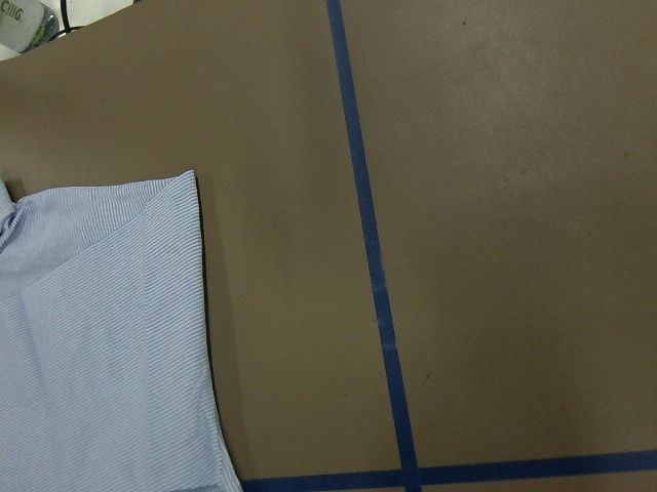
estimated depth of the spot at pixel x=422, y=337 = 297mm
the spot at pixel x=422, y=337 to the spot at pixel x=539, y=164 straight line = 129mm
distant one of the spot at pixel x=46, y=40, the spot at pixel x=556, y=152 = the spot at pixel x=46, y=40
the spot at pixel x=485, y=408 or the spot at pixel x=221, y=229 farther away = the spot at pixel x=221, y=229
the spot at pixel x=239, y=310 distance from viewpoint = 340mm
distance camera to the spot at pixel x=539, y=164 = 290mm
